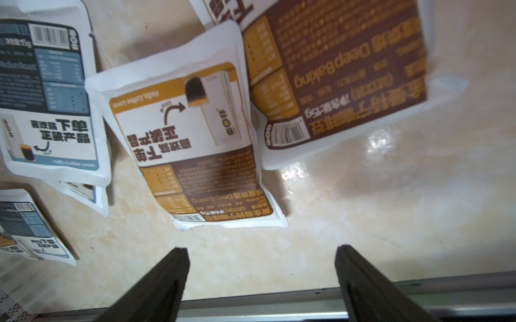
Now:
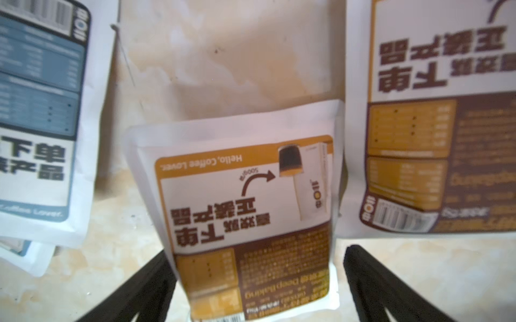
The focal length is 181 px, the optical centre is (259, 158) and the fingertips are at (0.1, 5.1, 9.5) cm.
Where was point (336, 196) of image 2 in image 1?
[250, 124]
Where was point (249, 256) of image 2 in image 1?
[183, 171]
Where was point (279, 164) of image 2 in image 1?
[186, 95]
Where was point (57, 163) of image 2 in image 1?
[84, 131]
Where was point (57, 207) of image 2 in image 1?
[92, 161]
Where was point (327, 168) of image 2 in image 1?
[232, 96]
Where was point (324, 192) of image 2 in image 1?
[233, 120]
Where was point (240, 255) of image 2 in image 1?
[176, 170]
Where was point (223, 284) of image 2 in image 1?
[172, 190]
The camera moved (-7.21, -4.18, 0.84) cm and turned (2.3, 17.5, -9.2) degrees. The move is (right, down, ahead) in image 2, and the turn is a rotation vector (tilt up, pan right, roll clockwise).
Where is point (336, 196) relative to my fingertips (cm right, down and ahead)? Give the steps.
Same point in image 1: (250, 124)
Lens distortion: small
With the camera's turn undone = (250, 124) rotated by (-2.3, -17.5, 9.2) degrees = (198, 124)
Parallax in x = 198 - 336 = -138 px
Pixels from centre = 198 - 259 = -61 px
Depth = (focal length × move right - pixels from centre × move ahead) / parallax = (181 × (-7.21) - (-61) × 0.84) / (-138) = (-1305.01 - (-51.24)) / (-138) = -1253.77 / (-138) = 9.1 cm
Right of the camera = (x - centre x) × depth / focal length = (336 - 259) × 9.1 / 181 = 3.9 cm
Down from the camera = (y - centre y) × depth / focal length = (196 - 158) × 9.1 / 181 = 1.9 cm
From the fingertips = (right, down, depth) - fingertips = (3.9, 1.9, 9.1) - (0.1, 5.1, 9.5) = (3.8, -3.2, -0.4) cm
Would closing now pinch that exact spot? no
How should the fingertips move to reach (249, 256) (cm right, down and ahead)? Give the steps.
Same point in image 1: (183, 171)
Lens distortion: small
With the camera's turn undone = (183, 171) rotated by (-2.3, -17.5, 9.2) degrees = (103, 162)
Parallax in x = 103 - 249 = -146 px
Pixels from centre = 103 - 259 = -156 px
Depth = (focal length × move right - pixels from centre × move ahead) / parallax = (181 × (-7.21) - (-156) × 0.84) / (-146) = (-1305.01 - (-131.04)) / (-146) = -1173.97 / (-146) = 8.0 cm
Right of the camera ≈ -0.5 cm
Down from the camera ≈ 4.1 cm
From the fingertips = (right, down, depth) - fingertips = (-0.5, 4.1, 8.0) - (0.1, 5.1, 9.5) = (-0.6, -1.0, -1.5) cm
Would closing now pinch that exact spot? maybe
